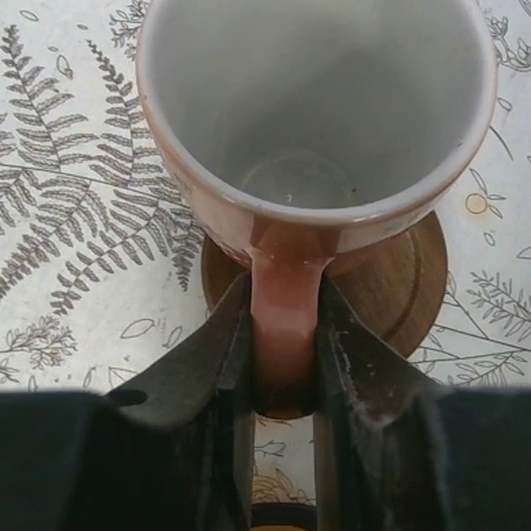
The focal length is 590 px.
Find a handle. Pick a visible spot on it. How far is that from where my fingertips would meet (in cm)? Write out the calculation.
Where the fingertips would meet: at (285, 289), depth ~ 14.9 cm
Handle: at (289, 319), depth ~ 11.4 cm
Forward = object depth - fingertip depth = 11.4 - 14.9 = -3.5 cm
Right of the fingertips ~ 0.1 cm
Down from the fingertips ~ 0.2 cm
Total distance = sqrt(forward**2 + right**2 + down**2) = sqrt((-3.5)**2 + 0.1**2 + 0.2**2) = 3.5 cm
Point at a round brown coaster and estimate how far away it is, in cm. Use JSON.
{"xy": [395, 283], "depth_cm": 21.6}
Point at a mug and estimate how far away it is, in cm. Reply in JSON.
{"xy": [315, 60], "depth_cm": 13.6}
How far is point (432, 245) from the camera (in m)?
0.22
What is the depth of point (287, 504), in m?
0.21
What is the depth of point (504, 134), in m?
0.23
